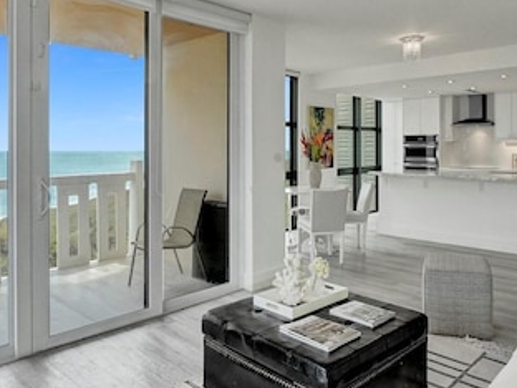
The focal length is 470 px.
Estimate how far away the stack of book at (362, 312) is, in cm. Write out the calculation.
Edges: (335, 306), (388, 321)
Real size ≈ 27.2 cm
Size in pixels = √((388 − 335)² + (321 − 306)²) = 55 px
Distance from the camera = focal length × real size ÷ size in pixels = 470 × 27.2 ÷ 55 = 232.4 cm
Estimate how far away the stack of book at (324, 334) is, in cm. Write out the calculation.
Edges: (279, 326), (360, 334)
Real size ≈ 36.4 cm
Size in pixels = √((360 − 279)² + (334 − 326)²) = 81 px
Distance from the camera = focal length × real size ÷ size in pixels = 470 × 36.4 ÷ 81 = 211.2 cm
